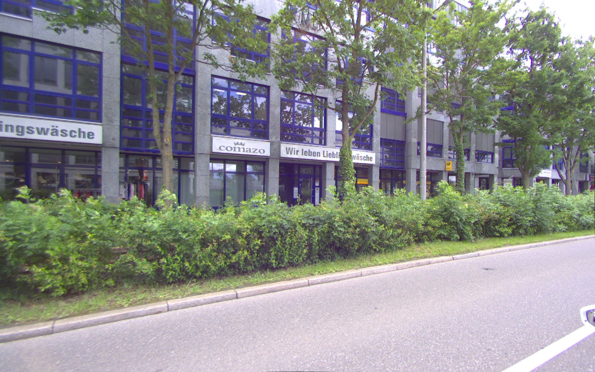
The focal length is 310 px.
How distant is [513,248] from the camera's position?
8.34m

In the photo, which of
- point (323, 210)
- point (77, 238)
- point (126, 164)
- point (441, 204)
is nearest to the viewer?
point (77, 238)

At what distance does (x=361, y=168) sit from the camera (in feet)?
84.8

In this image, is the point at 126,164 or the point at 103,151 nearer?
the point at 103,151

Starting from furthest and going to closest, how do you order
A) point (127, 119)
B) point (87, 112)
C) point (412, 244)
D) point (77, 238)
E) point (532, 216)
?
point (127, 119), point (87, 112), point (532, 216), point (412, 244), point (77, 238)

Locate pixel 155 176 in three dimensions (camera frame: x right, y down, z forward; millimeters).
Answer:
(-7487, -581, 15794)

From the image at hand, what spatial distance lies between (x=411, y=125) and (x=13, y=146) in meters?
22.6

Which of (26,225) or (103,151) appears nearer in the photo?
(26,225)

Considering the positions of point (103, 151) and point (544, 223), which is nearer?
point (544, 223)

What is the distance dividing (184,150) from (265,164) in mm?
4109

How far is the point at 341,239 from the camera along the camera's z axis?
631 cm

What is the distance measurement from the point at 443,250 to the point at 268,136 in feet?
36.3

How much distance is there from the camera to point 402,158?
886 inches

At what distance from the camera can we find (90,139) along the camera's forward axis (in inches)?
475

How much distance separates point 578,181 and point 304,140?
50.6 m

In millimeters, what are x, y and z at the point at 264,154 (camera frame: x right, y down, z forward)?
(-1874, -1730, 16094)

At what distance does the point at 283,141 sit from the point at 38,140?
10348 mm

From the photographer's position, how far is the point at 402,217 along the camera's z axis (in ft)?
25.2

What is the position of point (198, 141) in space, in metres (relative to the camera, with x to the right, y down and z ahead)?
(-4.76, -2.11, 14.36)

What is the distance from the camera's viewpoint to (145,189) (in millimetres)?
15287

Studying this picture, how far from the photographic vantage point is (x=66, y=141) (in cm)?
1180

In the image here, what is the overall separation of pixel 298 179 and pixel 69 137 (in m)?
12.3

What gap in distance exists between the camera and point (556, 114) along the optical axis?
2142cm
